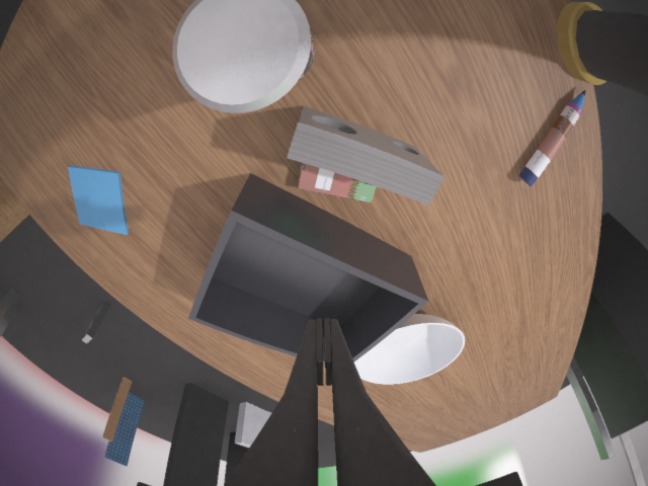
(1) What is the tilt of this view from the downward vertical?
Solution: 36 degrees.
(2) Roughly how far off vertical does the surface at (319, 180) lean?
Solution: 90 degrees.
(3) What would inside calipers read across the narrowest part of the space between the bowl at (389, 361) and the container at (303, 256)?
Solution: 11mm.
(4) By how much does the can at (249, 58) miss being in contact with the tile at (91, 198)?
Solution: 171mm.
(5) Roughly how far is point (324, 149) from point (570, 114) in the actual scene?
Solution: 258mm.
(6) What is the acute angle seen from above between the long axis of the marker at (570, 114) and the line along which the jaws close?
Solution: 61 degrees.
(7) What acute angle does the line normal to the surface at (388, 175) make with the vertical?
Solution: 0 degrees.
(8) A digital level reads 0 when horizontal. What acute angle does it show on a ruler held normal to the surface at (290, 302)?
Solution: 89 degrees.
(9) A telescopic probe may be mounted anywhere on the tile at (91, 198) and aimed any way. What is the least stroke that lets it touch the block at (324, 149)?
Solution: 187mm.
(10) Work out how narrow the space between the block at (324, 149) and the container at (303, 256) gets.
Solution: 53mm.
